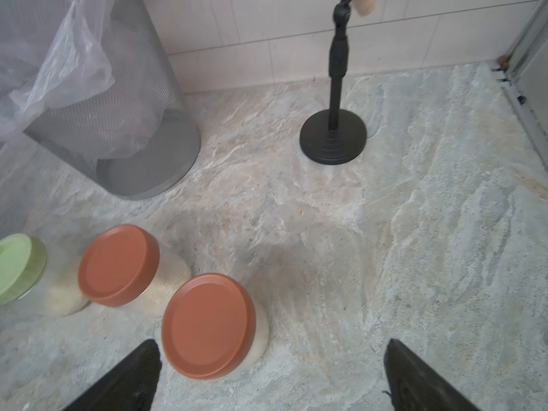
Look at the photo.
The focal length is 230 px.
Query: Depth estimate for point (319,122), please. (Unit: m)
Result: Its depth is about 0.422 metres.
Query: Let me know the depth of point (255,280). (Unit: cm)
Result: Point (255,280) sits about 31.9 centimetres away.
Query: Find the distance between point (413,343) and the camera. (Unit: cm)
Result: That's 25.8 centimetres.
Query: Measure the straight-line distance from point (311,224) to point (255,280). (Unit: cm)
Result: Roughly 11.3 centimetres.
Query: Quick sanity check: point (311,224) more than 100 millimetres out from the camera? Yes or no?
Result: yes
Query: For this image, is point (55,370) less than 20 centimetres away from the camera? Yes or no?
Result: no
